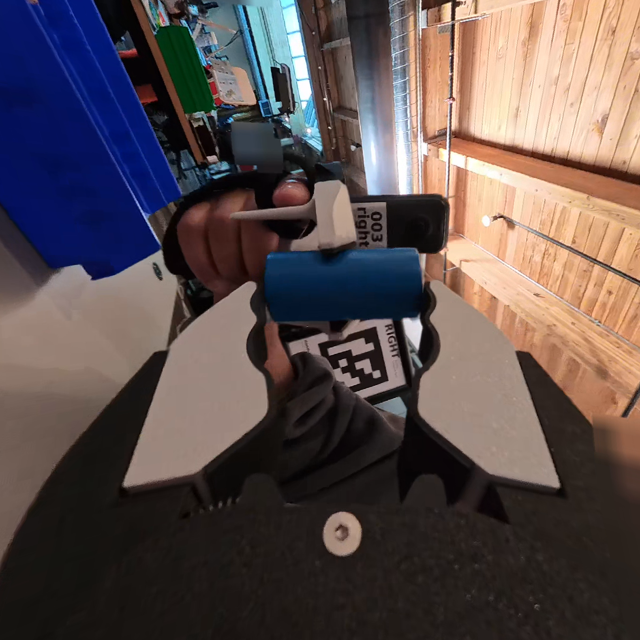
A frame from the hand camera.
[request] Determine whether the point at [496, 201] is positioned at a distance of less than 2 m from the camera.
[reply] no
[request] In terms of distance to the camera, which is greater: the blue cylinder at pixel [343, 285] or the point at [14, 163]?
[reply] The point at [14, 163], it's more distant.
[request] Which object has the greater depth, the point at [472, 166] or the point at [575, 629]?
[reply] The point at [472, 166] is the farther one.
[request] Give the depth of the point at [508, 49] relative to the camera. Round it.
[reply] The camera is 2.7 m from the point at [508, 49].
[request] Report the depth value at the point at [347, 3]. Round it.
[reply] Approximately 3.3 m.
